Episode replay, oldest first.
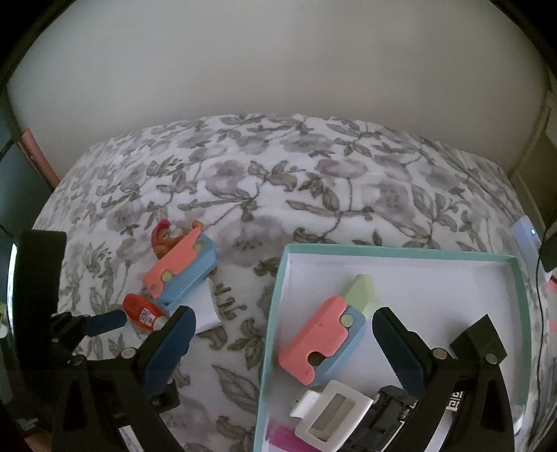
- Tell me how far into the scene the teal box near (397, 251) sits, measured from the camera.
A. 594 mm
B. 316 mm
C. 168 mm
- C.
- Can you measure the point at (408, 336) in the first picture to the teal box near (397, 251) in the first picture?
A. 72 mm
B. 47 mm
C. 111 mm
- C.
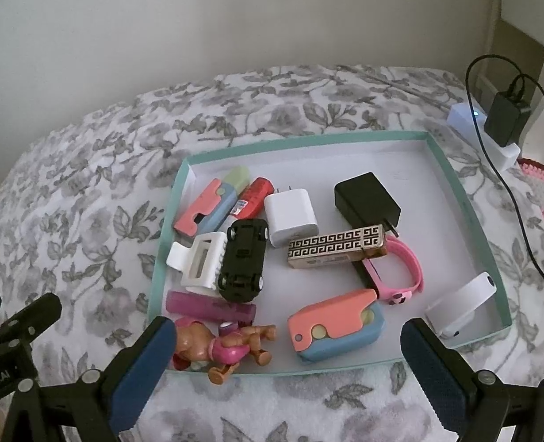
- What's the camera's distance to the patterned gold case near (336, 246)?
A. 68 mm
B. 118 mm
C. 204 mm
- C.
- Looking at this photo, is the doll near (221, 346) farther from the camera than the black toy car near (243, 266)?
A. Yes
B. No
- B.
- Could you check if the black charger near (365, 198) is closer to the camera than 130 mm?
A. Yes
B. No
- B.
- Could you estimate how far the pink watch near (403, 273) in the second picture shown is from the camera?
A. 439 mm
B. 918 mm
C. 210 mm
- C.
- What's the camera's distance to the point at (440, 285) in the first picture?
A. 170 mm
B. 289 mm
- A.
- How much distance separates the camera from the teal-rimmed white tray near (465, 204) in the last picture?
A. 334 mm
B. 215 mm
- B.
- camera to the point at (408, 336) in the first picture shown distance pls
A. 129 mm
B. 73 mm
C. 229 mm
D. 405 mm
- B.
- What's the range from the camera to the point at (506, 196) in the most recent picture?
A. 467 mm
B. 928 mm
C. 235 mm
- C.
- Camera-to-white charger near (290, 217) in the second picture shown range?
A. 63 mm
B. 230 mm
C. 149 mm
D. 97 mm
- B.
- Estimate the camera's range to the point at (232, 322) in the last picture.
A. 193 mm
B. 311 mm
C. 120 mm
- A.
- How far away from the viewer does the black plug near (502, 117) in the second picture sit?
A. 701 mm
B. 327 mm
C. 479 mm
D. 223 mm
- D.
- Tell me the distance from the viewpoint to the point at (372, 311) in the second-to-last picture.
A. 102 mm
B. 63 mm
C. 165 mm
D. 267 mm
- C.
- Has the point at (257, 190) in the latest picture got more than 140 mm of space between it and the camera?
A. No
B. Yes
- B.
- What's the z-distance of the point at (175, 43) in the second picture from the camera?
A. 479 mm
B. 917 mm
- A.
